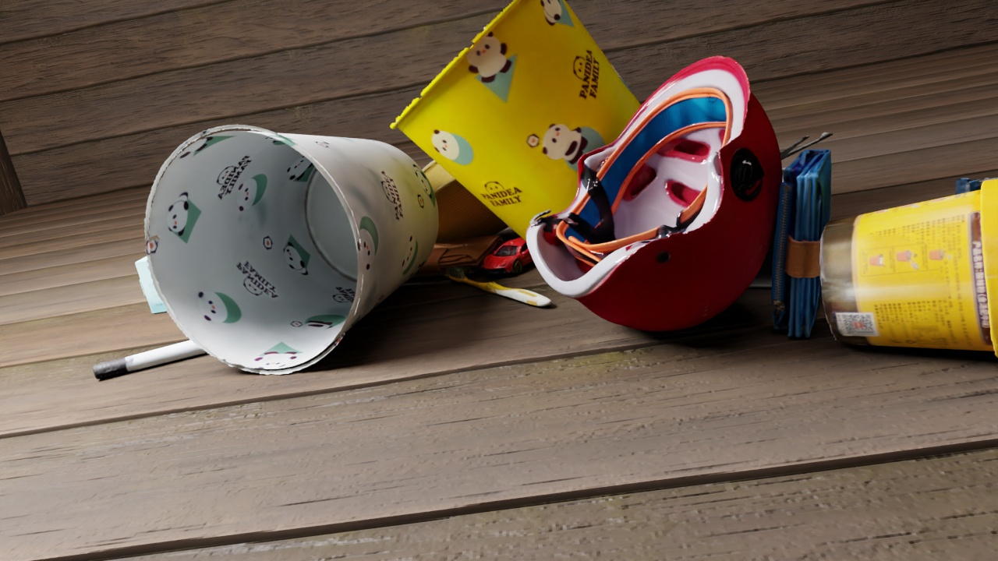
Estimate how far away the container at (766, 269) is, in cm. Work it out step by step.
Endpoints: (828, 207), (755, 288)
Real size ≈ 10.7 cm
Apparent size = √((828 − 755)² + (288 − 207)²) = 109 px
Focal length ≈ 720 px
Distance = focal length × real size ÷ apparent size = 720 × 10.7 ÷ 109 = 70.7 cm
